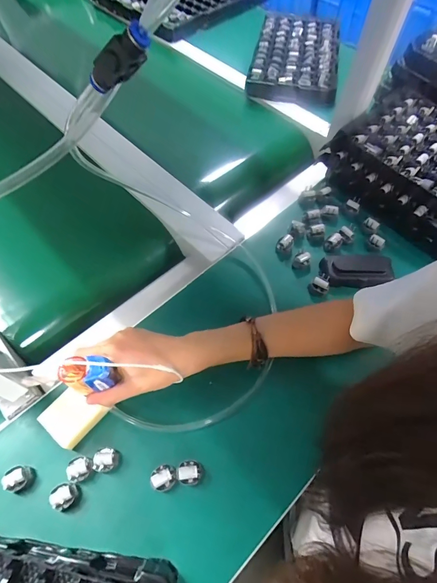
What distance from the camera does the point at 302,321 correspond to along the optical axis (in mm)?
428

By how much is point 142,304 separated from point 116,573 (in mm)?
330

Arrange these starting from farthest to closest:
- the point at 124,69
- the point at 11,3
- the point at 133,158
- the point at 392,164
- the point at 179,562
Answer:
the point at 11,3 > the point at 133,158 > the point at 392,164 > the point at 179,562 > the point at 124,69

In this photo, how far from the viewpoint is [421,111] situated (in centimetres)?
61.2

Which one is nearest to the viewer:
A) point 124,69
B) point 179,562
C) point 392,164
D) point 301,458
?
point 124,69

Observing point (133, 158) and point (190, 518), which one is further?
point (133, 158)

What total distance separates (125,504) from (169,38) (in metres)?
1.06

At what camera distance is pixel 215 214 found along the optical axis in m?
0.59

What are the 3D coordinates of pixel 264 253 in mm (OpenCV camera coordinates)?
(76, -63, 552)

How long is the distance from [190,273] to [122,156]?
0.30 metres

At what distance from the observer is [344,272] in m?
0.51

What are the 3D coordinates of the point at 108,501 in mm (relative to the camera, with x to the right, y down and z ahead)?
(-124, 236, 381)

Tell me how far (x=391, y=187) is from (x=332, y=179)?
0.10m

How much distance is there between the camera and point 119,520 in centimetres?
37.2

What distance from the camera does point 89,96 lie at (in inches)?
9.04

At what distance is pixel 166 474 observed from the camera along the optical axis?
0.38 metres

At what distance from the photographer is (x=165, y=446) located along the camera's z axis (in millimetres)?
405

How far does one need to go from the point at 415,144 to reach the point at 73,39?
5.116ft

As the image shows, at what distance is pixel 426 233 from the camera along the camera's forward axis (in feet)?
1.78

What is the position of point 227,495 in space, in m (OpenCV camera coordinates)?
(0.010, 0.233, 0.387)

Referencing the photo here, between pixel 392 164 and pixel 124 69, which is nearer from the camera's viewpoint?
pixel 124 69

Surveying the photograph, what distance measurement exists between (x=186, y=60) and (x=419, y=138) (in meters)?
0.57
